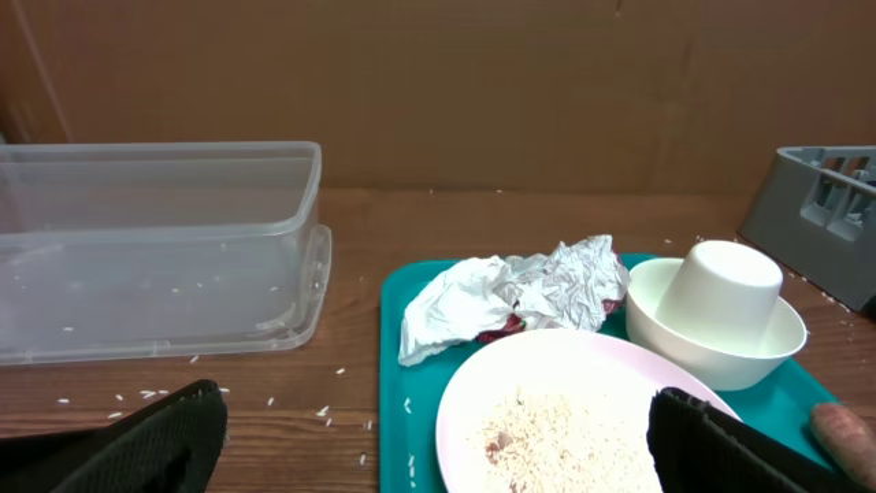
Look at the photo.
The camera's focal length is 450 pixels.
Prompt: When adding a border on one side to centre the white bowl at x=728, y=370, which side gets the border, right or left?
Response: right

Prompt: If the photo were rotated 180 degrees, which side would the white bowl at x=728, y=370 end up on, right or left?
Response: left

